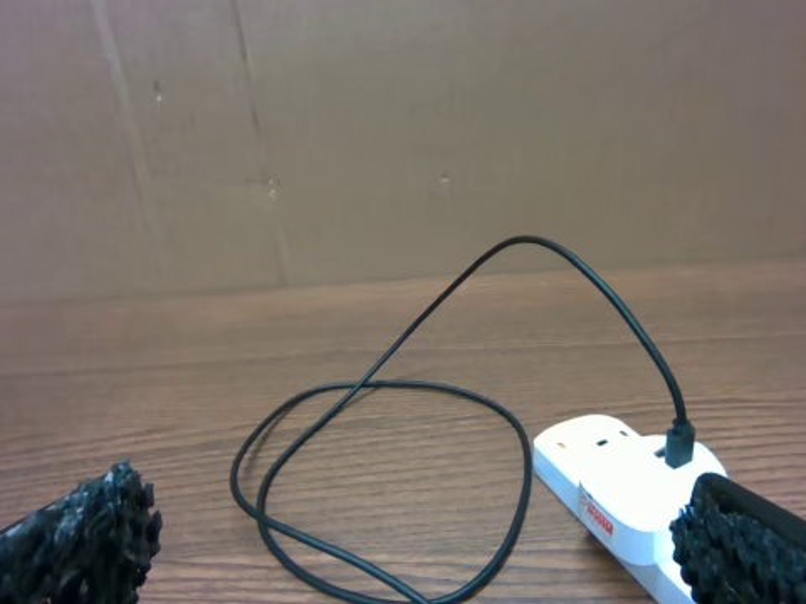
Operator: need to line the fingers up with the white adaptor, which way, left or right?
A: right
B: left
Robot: A
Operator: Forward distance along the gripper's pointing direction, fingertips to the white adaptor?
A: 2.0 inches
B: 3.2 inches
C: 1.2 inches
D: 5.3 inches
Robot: D
